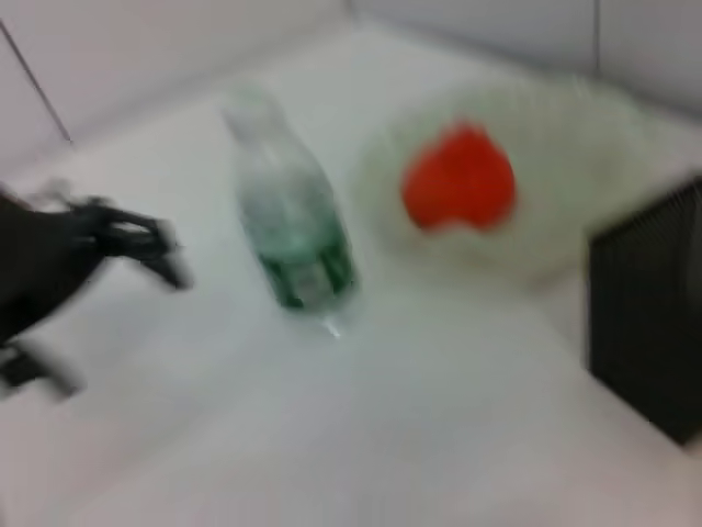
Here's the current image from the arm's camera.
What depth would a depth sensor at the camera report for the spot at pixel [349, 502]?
I'd estimate 34.4 centimeters.
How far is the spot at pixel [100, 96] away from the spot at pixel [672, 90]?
The distance is about 63.3 centimeters.
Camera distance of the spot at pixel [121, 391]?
Estimated at 44.2 centimeters.
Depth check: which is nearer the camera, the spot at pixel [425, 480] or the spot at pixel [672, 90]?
It looks like the spot at pixel [425, 480] is nearer.
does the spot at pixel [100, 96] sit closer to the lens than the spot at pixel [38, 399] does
No.
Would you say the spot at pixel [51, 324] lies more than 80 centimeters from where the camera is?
No.
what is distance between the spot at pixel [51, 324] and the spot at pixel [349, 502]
They're about 29.3 centimeters apart.
